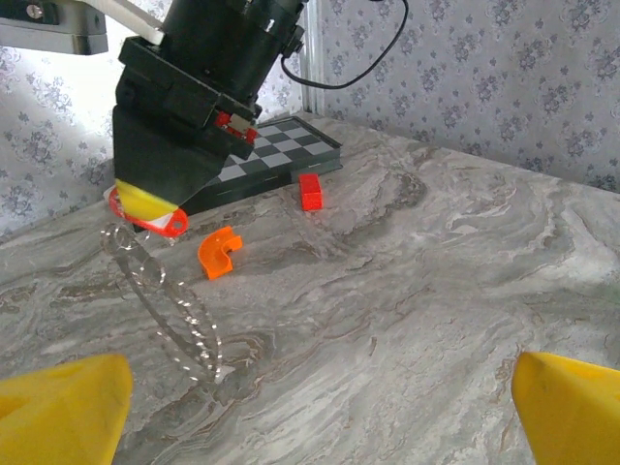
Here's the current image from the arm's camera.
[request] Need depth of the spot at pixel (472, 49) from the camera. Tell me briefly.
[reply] 27 inches, roughly.
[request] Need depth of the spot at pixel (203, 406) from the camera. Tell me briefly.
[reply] 13 inches, roughly.
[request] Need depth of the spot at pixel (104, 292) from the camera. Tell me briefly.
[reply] 18 inches, roughly.
